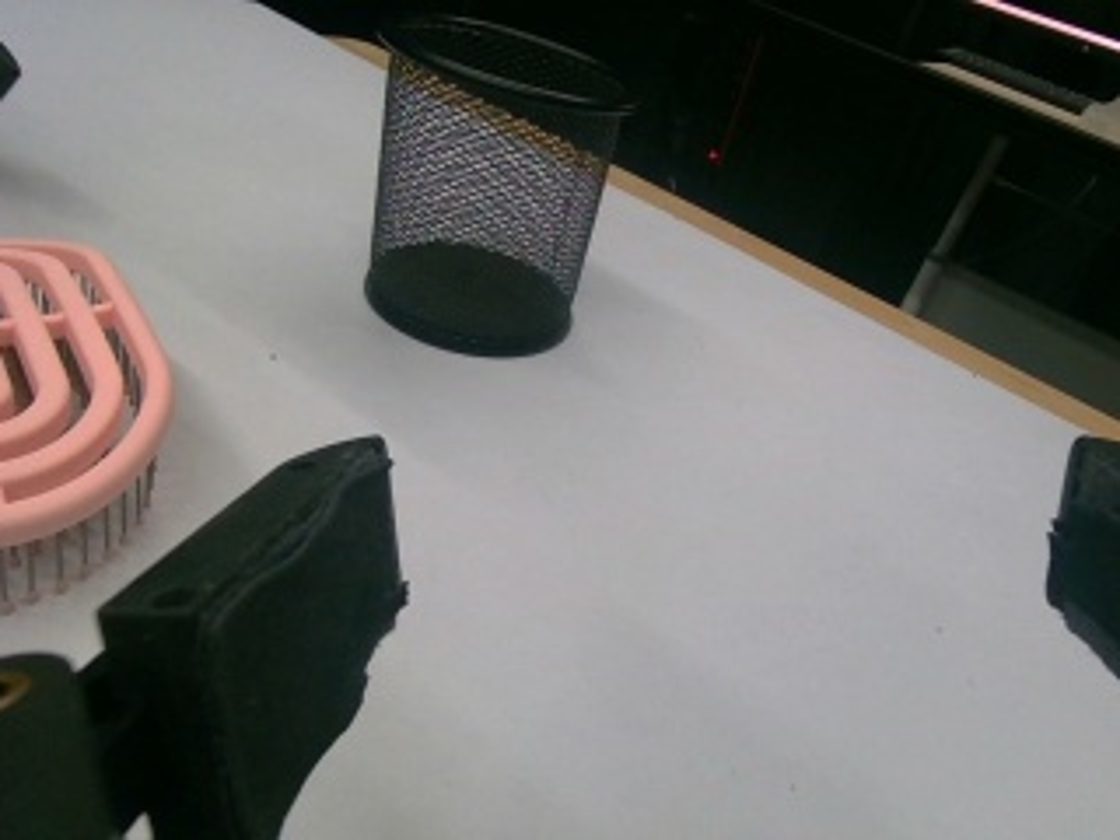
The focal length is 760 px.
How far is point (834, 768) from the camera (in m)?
0.183
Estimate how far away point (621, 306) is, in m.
0.352
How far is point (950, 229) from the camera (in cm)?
156.5
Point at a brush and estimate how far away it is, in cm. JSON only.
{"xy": [8, 383], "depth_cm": 16.1}
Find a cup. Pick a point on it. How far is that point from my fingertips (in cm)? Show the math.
Where the fingertips would meet: at (720, 465), depth ≈ 11.2 cm
Cup: at (491, 187), depth ≈ 25.1 cm
Ahead = object depth − fingertip depth = 25.1 − 11.2 = 13.9 cm
Right of the fingertips ≈ -6.4 cm
Down from the fingertips ≈ -8.3 cm
Total distance = √(ahead² + right² + down²) = √(13.9² + (-6.4)² + (-8.3)²) = 17.4 cm
